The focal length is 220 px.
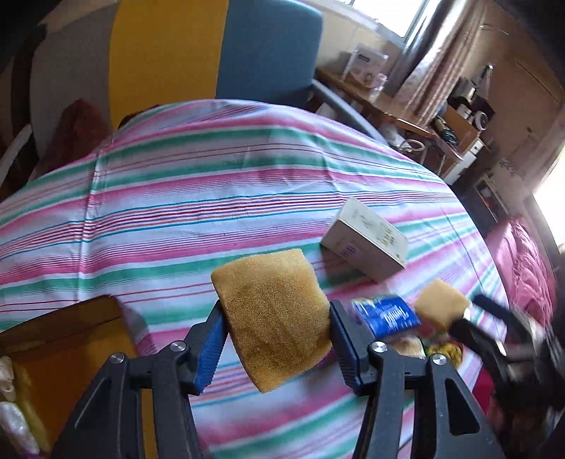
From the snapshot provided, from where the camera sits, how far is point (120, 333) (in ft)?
0.477

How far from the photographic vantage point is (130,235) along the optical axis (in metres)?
0.195

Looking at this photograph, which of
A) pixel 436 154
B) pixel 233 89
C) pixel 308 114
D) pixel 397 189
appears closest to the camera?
pixel 308 114

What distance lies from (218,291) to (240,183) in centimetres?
18.8

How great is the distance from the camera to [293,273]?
119 mm

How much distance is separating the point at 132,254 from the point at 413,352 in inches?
12.46

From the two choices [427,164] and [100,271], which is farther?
[427,164]

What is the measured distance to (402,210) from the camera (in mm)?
351

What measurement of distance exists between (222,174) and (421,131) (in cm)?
103.9

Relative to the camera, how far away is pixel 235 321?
0.104 m

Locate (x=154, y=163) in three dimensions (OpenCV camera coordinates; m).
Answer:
(-0.164, -0.111, 0.240)

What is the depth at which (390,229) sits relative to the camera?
0.237 meters

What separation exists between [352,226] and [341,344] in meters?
0.160

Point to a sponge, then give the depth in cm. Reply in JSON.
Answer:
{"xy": [274, 318], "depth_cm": 10.5}

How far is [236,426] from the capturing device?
135 mm

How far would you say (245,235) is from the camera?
0.237m

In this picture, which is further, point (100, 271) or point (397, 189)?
point (397, 189)

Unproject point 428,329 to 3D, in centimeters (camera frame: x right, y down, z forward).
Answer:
(21.3, 11.7, 23.6)
